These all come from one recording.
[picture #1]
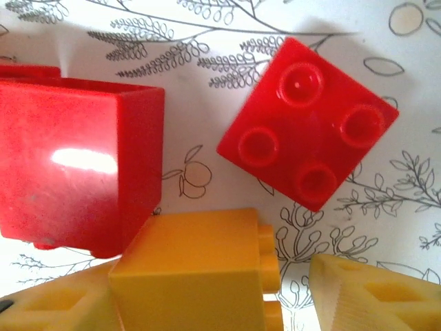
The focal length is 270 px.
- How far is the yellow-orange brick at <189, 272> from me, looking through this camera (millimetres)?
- 66 millimeters
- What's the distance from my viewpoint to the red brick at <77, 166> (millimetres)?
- 59 millimeters
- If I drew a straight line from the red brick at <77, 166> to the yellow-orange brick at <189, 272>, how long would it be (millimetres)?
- 36 millimeters
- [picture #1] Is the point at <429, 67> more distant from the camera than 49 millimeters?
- Yes
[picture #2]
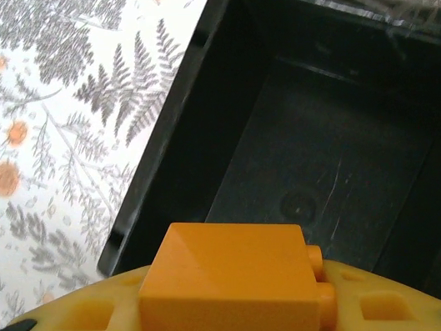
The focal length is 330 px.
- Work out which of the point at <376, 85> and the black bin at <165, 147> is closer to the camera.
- The black bin at <165, 147>
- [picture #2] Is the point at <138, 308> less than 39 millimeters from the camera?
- No
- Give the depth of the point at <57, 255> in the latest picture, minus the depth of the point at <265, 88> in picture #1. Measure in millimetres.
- 188 millimeters
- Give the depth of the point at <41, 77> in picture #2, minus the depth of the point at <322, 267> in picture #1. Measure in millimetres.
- 184 millimeters
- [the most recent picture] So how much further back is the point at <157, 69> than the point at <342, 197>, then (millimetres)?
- 50 millimeters
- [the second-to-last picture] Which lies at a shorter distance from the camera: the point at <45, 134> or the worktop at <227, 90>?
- The point at <45, 134>
